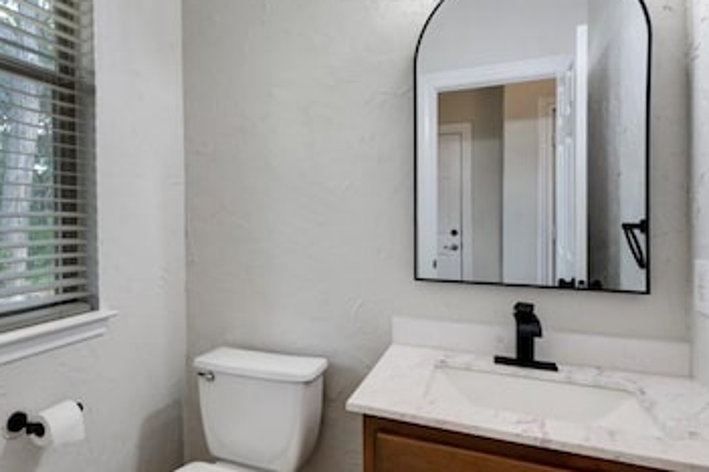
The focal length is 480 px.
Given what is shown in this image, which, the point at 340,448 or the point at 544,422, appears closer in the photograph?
the point at 544,422

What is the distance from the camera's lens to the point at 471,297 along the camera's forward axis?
60.7 inches

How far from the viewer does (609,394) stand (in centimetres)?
132

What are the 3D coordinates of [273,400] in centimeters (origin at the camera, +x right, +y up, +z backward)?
(-27, -51, -150)

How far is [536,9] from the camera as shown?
56.9 inches

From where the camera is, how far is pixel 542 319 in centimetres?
149

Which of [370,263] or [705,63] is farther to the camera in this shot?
[370,263]

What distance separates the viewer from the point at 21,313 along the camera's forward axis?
121cm

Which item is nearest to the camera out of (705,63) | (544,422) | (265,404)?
(544,422)

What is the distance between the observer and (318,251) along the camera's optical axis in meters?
1.67

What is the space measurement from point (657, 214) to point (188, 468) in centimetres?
150

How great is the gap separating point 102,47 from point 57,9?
6.1 inches

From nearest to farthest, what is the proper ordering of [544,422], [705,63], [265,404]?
[544,422] < [705,63] < [265,404]

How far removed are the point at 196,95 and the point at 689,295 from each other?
165 centimetres

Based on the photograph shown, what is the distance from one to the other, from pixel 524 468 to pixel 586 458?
0.36 ft

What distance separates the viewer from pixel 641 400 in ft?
4.07

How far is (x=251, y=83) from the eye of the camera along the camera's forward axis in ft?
5.60

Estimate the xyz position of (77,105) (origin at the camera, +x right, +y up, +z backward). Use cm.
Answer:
(-87, 40, -137)

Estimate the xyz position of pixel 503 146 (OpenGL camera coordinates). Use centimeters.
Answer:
(41, 27, -151)

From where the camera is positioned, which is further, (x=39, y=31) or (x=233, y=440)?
(x=233, y=440)

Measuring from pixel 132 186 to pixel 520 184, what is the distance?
1230mm

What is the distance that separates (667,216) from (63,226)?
1663mm

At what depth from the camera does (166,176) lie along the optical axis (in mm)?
1712
